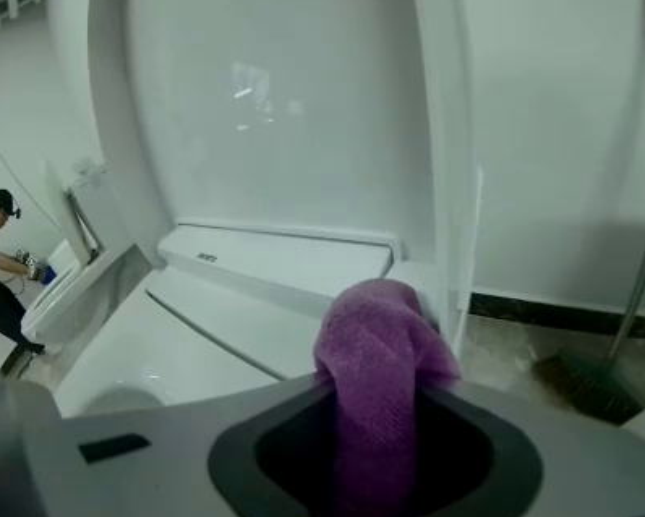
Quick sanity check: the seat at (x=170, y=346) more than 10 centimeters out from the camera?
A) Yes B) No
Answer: A
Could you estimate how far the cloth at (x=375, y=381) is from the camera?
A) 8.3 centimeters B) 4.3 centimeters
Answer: A
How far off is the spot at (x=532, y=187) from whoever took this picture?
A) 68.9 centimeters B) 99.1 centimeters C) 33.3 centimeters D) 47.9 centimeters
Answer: C
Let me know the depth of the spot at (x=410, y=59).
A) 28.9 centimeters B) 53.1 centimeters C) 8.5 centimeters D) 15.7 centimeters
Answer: C
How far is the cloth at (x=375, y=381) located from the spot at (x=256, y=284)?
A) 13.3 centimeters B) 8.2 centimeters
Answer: A
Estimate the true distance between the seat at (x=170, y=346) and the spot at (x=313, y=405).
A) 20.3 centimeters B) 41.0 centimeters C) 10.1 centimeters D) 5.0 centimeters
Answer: A
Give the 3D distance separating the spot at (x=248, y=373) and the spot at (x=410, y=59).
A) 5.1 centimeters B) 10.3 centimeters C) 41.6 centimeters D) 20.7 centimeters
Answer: D
